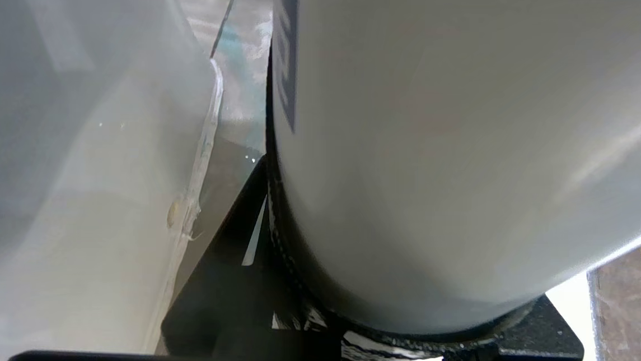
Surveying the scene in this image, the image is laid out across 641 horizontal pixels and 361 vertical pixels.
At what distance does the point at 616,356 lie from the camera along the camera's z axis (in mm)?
262

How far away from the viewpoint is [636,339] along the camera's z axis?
251 mm

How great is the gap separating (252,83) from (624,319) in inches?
12.93

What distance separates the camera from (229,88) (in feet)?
0.896

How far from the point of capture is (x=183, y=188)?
24.4 cm

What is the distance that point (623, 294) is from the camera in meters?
0.265

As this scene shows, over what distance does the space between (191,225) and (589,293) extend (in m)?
0.309

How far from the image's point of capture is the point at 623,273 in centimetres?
26.8

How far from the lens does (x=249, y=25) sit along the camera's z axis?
292 mm

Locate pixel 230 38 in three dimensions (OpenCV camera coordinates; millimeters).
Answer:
(-72, -113, 285)

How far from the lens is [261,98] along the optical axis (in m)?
0.273

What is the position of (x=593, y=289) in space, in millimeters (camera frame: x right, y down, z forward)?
(218, 87, 283)

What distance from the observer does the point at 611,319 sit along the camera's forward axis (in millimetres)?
268

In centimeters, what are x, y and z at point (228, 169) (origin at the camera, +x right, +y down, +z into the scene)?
(-6.5, -0.8, 25.5)

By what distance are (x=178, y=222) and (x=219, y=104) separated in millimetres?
92
